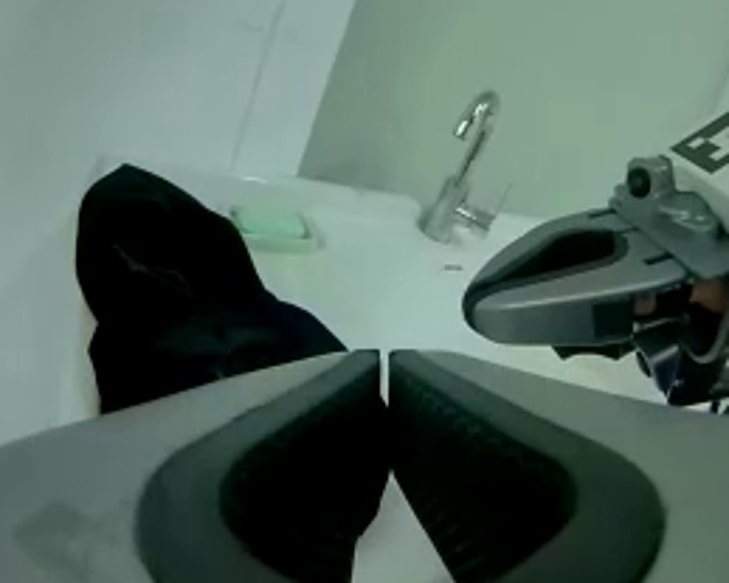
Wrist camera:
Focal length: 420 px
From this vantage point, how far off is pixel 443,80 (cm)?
Around 74.0 cm.
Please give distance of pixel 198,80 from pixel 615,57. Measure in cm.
Around 102.7 cm.
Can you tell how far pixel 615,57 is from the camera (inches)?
Around 35.0 in.
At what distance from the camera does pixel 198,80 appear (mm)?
Around 470 mm.
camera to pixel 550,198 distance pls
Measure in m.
Around 1.078 m.
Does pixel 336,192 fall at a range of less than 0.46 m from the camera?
No.
